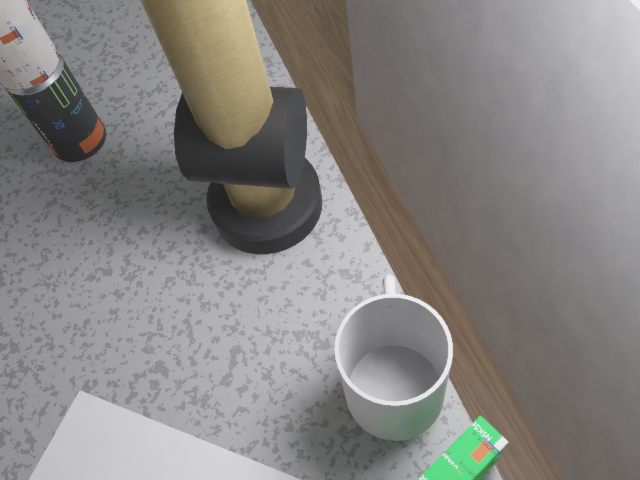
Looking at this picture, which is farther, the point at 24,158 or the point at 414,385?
the point at 24,158

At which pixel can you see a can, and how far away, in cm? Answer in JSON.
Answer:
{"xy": [62, 115], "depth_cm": 69.0}

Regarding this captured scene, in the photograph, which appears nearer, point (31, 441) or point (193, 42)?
point (193, 42)

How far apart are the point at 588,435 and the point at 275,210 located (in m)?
0.706

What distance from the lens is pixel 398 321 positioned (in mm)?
548

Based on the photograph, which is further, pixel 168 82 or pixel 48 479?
pixel 168 82

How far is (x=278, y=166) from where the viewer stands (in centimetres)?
55.0

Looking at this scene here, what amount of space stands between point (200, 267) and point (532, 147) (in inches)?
18.13

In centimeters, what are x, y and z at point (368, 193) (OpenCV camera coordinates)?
(12.1, -11.6, 162.3)

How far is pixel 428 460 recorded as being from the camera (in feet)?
1.802

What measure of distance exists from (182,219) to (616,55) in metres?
0.462

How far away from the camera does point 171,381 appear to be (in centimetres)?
60.9

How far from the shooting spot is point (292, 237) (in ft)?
2.130

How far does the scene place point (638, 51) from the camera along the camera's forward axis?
57.9 centimetres

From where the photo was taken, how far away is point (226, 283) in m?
0.655

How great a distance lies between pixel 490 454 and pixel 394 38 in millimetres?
900

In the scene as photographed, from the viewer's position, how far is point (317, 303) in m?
0.633

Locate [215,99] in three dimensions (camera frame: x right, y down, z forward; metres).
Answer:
(-0.080, -0.107, 0.494)
